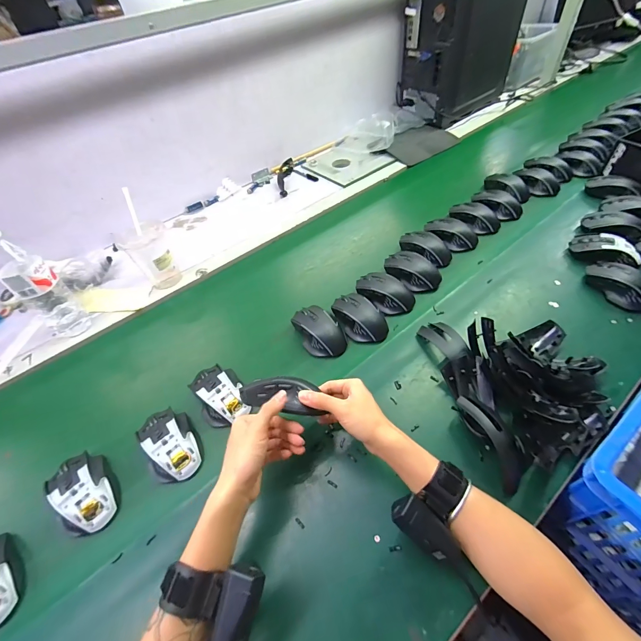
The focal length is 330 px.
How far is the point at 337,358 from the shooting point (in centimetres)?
56.5

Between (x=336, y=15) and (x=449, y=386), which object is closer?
(x=449, y=386)

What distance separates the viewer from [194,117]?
2.651ft

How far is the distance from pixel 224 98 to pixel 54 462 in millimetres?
843

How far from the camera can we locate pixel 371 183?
0.93m

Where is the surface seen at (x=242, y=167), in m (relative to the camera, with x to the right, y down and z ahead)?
(-0.223, -0.436, 0.944)

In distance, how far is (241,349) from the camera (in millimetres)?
617

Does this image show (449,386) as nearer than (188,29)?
Yes

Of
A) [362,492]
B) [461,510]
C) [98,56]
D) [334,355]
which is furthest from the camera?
[98,56]

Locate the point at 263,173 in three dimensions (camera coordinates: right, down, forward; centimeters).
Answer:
(-17.1, -44.5, 100.6)

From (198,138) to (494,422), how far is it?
0.90 metres

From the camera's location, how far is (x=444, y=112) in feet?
3.41

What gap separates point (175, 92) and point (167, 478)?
80.4 cm

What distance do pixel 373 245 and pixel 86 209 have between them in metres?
0.68

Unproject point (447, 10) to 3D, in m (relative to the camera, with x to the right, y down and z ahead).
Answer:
(0.337, -0.822, 0.879)

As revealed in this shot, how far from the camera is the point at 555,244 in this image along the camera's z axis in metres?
0.69

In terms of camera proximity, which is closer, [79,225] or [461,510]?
[461,510]

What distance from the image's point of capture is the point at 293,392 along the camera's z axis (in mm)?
409

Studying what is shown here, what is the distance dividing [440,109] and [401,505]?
3.690ft

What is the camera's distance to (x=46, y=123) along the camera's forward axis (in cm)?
66.0

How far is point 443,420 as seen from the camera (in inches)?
18.79

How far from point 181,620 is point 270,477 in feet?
0.60

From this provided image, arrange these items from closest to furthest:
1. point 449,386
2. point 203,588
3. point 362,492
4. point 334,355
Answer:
point 203,588 < point 362,492 < point 449,386 < point 334,355
